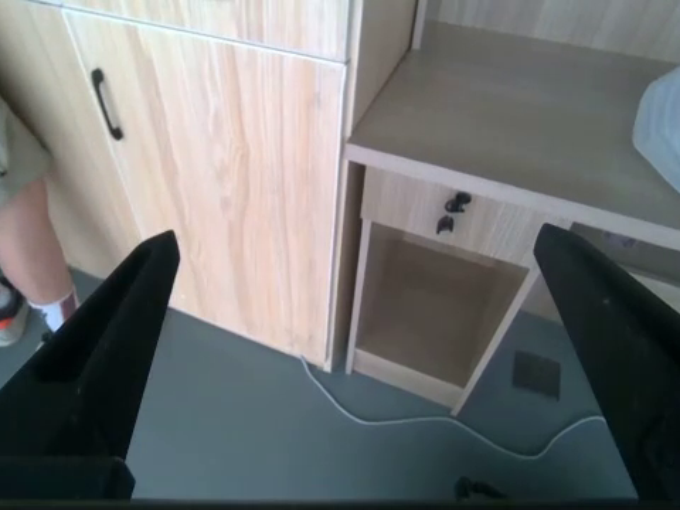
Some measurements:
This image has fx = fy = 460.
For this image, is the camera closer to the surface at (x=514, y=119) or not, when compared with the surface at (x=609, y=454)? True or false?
true
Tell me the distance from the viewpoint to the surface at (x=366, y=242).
Looks like 75.8 centimeters.
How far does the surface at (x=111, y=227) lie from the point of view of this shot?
Around 92.9 centimeters.
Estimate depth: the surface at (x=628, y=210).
Roughly 56.0 centimeters.
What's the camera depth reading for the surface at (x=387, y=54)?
67.6 centimeters or so.
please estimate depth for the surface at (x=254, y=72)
Around 58.3 centimeters.
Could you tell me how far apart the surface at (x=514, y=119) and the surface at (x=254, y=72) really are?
Roughly 36.7 centimeters in a straight line.
